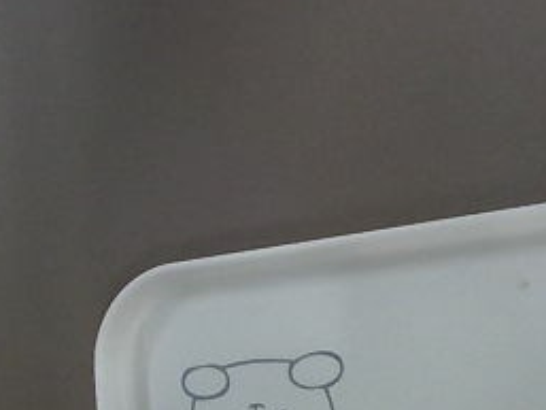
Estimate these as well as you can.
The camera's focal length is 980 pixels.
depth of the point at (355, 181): 336 millimetres.
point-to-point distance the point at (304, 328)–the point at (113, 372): 74 millimetres.
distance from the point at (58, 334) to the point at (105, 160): 69 millimetres.
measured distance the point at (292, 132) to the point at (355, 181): 30 millimetres.
